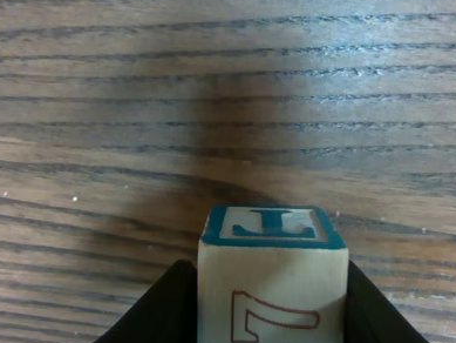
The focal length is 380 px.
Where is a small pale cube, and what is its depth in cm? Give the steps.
Pixel: (272, 250)
Endpoints: (198, 281), (346, 281)
Size in pixels = 346 - 198 = 148 px
True size ≈ 2.9 cm
Distance = focal length * true size / size in pixels = 380 * 2.9 / 148 = 7.4 cm
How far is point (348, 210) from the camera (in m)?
0.104
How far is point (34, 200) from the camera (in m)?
0.103
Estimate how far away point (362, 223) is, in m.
0.104
